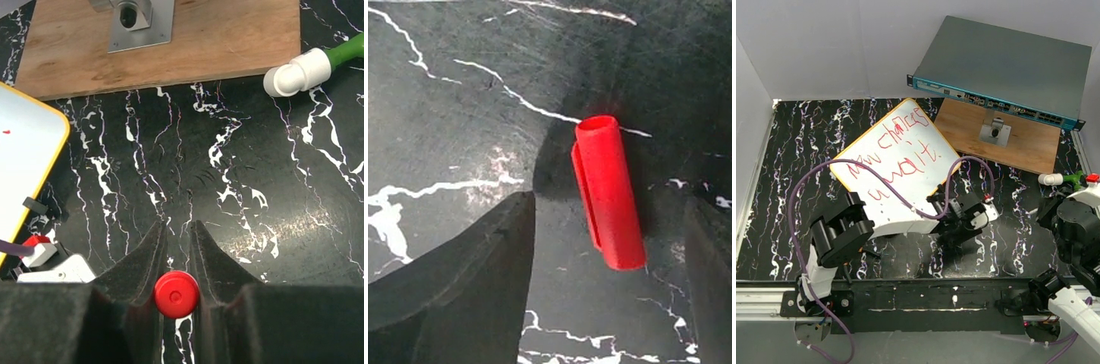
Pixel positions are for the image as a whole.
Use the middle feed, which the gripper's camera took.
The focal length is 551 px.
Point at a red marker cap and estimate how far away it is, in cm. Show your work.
Position in the image: (605, 189)
Edges: (590, 116), (623, 270)
Apparent size = sqrt((623 - 590)^2 + (270 - 116)^2) = 157 px
Real size ≈ 4.3 cm
Distance from the camera = focal length * real size / apparent size = 551 * 4.3 / 157 = 15.1 cm
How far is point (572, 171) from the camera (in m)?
0.151
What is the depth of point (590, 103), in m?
0.142
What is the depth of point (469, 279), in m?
0.093
